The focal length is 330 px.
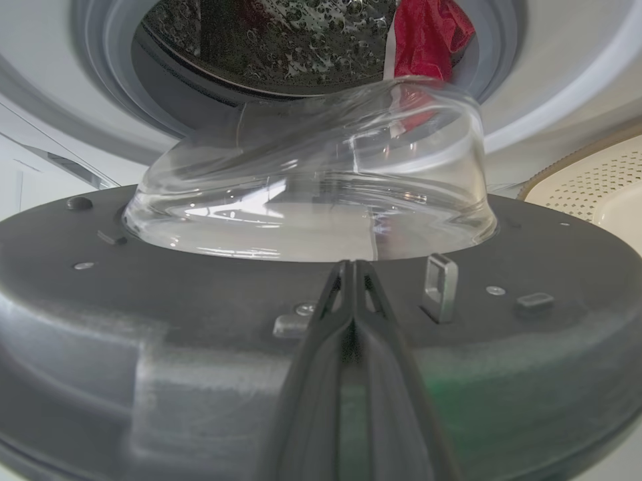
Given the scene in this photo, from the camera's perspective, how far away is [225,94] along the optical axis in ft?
1.19

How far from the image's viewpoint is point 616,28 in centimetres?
19.9

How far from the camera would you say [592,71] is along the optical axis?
0.24 metres

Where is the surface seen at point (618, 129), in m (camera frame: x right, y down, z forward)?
(0.285, -0.107, 0.300)

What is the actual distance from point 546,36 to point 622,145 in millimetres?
188

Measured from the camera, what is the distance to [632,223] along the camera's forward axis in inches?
15.95

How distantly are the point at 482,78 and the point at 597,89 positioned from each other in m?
0.09

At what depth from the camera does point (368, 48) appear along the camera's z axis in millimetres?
410

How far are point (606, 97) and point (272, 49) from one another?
0.34 meters

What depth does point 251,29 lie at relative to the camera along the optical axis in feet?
1.29

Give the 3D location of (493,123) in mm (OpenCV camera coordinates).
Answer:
(176, -120, 335)

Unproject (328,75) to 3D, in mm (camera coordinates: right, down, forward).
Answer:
(10, -206, 429)

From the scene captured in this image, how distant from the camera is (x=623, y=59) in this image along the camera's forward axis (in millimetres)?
220

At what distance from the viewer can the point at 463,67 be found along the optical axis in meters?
0.29

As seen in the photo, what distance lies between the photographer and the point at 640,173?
13.38 inches
